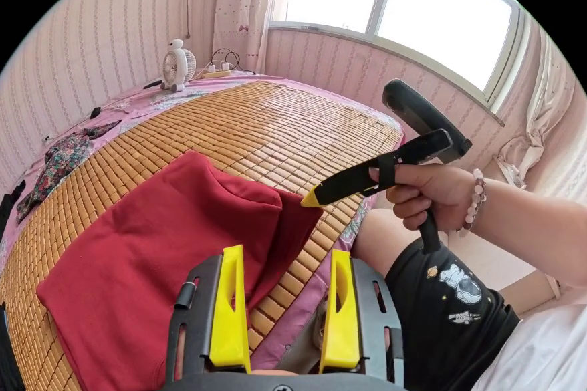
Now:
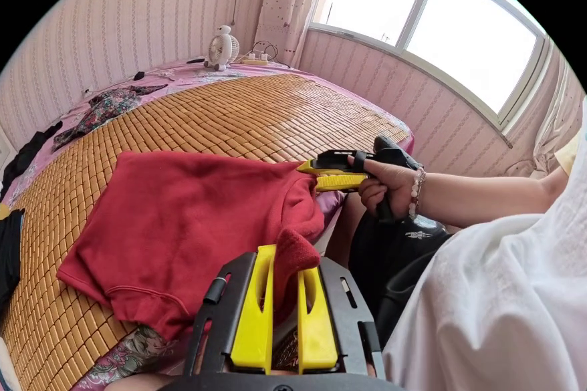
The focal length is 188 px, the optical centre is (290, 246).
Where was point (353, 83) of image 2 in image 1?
[326, 80]
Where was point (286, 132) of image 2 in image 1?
[263, 164]
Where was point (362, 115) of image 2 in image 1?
[348, 119]
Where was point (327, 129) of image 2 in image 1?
[314, 148]
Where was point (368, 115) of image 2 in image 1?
[354, 117]
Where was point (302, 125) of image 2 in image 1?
[282, 150]
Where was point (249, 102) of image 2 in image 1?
[212, 128]
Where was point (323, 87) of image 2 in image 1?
[297, 91]
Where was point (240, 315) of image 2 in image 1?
moved
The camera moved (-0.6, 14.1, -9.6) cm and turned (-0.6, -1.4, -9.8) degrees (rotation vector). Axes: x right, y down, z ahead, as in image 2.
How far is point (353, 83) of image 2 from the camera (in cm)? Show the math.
In image 1: (326, 80)
Lens distortion: too large to triangulate
Depth ≈ 122.1 cm
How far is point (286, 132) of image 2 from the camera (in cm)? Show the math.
In image 1: (263, 164)
Lens distortion: too large to triangulate
Depth ≈ 49.7 cm
